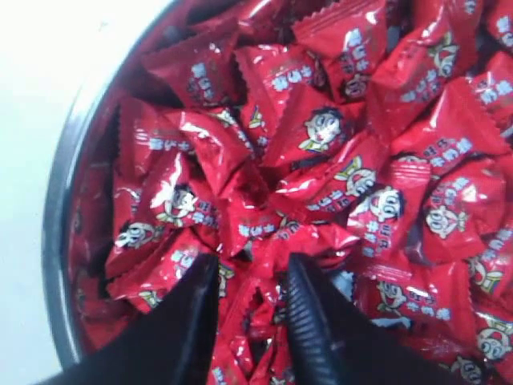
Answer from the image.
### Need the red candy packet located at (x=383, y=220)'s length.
3.7 centimeters.

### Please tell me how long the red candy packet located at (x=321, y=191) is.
4.2 centimeters.

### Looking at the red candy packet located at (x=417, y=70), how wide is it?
2.0 centimeters.

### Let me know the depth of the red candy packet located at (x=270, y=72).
13.3 centimeters.

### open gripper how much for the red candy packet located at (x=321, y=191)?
1.7 centimeters.

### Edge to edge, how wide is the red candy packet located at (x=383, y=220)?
1.9 centimeters.

